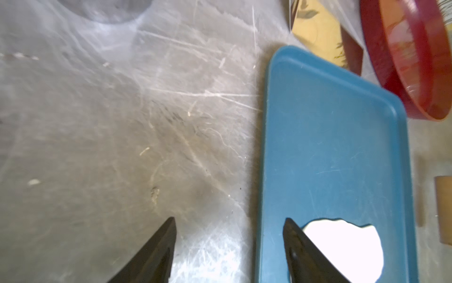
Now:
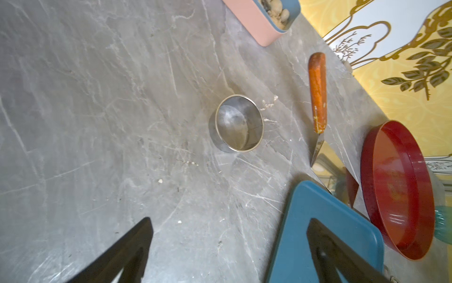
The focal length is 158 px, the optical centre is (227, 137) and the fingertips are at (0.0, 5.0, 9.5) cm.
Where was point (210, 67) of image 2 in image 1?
out of view
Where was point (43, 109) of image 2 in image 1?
out of view
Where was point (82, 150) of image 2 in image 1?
out of view
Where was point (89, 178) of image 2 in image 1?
out of view
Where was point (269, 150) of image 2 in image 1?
[208, 11]
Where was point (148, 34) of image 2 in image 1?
out of view
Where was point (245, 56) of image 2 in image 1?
out of view
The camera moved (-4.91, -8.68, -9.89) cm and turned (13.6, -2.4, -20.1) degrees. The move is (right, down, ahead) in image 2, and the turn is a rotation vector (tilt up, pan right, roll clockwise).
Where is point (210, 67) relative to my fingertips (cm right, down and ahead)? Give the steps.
Match in image 1: out of view, so can't triangulate
Depth by eye ≈ 23.5 cm
Right of the camera ≈ -2.5 cm
Down from the camera ≈ -9.7 cm
From the fingertips = (right, down, depth) − fingertips = (-2.5, -9.7, 23.5) − (0.0, 5.0, 9.5) = (-2.5, -14.7, 14.0) cm
Between the fingers? no
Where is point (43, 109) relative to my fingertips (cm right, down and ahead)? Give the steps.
Match in image 1: out of view, so can't triangulate
Depth by eye ≈ 15.1 cm
Right of the camera ≈ -17.7 cm
Down from the camera ≈ -2.5 cm
From the fingertips = (right, down, depth) − fingertips = (-17.7, -2.5, 15.1) − (0.0, 5.0, 9.5) = (-17.7, -7.5, 5.6) cm
Between the fingers? no
